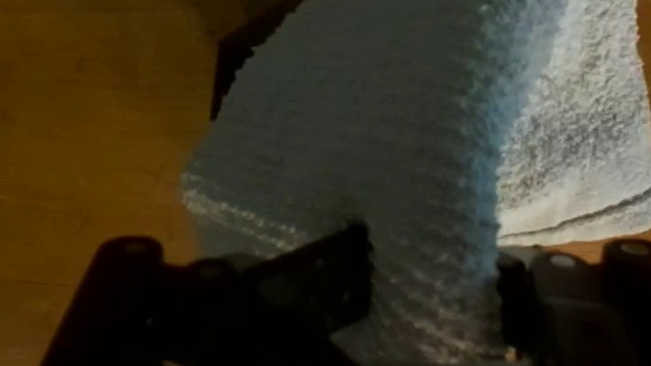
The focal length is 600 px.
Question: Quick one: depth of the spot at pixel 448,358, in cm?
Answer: 13.0 centimetres.

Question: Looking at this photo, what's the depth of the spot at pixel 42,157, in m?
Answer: 0.392 metres.

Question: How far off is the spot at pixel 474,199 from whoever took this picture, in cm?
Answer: 13.4 centimetres.

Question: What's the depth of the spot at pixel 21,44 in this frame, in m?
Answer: 0.363 metres.

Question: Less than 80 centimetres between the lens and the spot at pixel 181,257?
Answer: Yes.

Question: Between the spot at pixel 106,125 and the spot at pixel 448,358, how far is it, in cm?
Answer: 30.9 centimetres.

